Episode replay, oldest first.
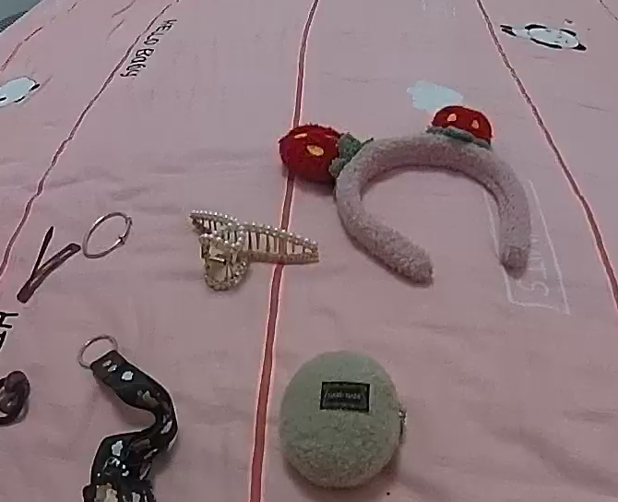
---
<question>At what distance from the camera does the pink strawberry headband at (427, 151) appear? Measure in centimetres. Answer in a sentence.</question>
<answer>In camera coordinates, the pink strawberry headband at (427, 151) has a depth of 48.0 centimeters.</answer>
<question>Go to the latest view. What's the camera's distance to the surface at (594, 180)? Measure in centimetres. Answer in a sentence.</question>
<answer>Along the camera's viewing axis, the surface at (594, 180) is 48.1 centimeters out.</answer>
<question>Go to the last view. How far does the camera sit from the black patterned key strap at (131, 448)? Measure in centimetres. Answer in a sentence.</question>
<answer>The depth of the black patterned key strap at (131, 448) is 29.0 centimeters.</answer>
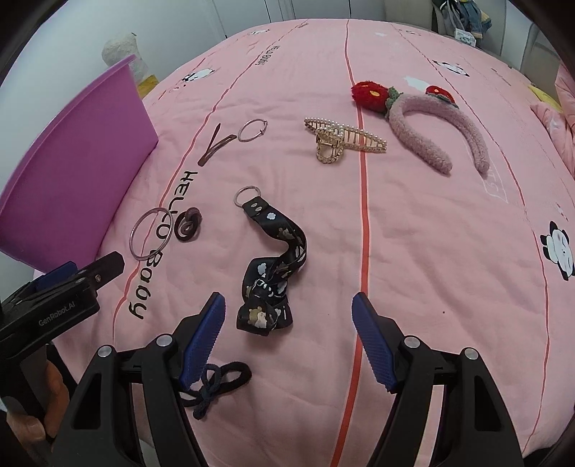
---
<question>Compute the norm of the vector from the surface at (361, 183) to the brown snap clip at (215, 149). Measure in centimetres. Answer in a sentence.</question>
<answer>The direct distance between the surface at (361, 183) and the brown snap clip at (215, 149) works out to 20.2 centimeters.</answer>
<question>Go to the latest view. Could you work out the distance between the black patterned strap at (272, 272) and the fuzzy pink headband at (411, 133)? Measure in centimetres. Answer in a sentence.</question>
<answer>The direct distance between the black patterned strap at (272, 272) and the fuzzy pink headband at (411, 133) works out to 22.2 centimeters.</answer>
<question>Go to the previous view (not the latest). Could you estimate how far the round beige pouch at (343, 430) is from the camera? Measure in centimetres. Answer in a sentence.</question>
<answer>The distance from the camera to the round beige pouch at (343, 430) is 27.0 centimeters.</answer>
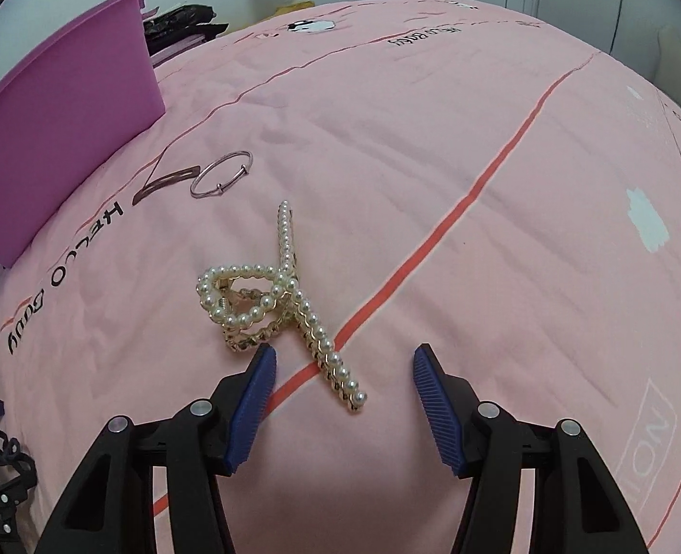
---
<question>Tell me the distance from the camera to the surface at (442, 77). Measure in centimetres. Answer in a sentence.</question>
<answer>From the viewpoint of this photo, the surface at (442, 77) is 25.1 centimeters away.</answer>
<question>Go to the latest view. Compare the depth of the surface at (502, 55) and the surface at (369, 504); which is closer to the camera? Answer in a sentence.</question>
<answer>Comparing how far the surface at (502, 55) and the surface at (369, 504) are from the camera, the nearer is the surface at (369, 504).</answer>
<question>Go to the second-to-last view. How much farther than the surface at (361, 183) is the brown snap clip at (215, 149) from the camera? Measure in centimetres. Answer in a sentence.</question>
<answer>The brown snap clip at (215, 149) sits deeper in the scene than the surface at (361, 183), by 6.5 centimeters.</answer>
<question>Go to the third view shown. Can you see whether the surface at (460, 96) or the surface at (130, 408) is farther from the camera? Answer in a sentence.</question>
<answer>From the camera's viewpoint, the farther of the surface at (460, 96) and the surface at (130, 408) is the surface at (460, 96).</answer>
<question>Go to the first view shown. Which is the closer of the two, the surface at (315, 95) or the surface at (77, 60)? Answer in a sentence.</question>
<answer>Depth-wise, of the surface at (315, 95) and the surface at (77, 60), the nearer is the surface at (315, 95).</answer>
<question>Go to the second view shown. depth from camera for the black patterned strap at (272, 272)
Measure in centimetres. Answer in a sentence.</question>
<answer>By my estimate, the black patterned strap at (272, 272) is 16.8 centimeters from the camera.</answer>
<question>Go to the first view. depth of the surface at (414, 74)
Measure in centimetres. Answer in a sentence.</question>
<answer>The distance from the camera to the surface at (414, 74) is 63.8 centimeters.</answer>
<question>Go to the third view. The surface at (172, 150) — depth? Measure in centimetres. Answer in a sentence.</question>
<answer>Seen from the camera, the surface at (172, 150) lies at a depth of 22.7 centimeters.</answer>
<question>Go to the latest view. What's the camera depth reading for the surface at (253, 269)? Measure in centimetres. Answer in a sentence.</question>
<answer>The image puts the surface at (253, 269) at a depth of 12.3 centimeters.</answer>
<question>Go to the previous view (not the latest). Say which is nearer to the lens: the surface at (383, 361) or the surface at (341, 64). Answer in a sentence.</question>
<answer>Between the surface at (383, 361) and the surface at (341, 64), the one that comes first in depth is the surface at (383, 361).</answer>
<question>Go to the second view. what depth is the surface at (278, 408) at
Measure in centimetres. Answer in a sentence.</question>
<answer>The depth of the surface at (278, 408) is 13.4 centimeters.</answer>
